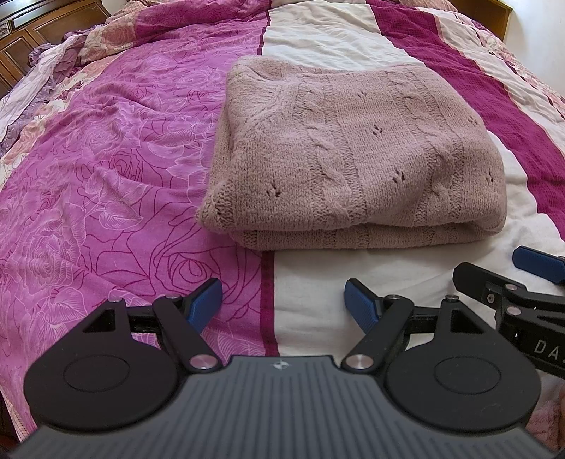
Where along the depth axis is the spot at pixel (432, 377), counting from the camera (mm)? 48 millimetres.
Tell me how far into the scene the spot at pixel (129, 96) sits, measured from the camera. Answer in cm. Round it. 32 centimetres.
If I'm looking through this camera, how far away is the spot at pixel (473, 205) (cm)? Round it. 14 centimetres.
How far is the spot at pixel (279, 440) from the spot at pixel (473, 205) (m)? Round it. 0.16 metres.
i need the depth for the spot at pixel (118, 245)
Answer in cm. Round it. 17 centimetres.
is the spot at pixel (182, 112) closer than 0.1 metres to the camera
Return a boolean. False
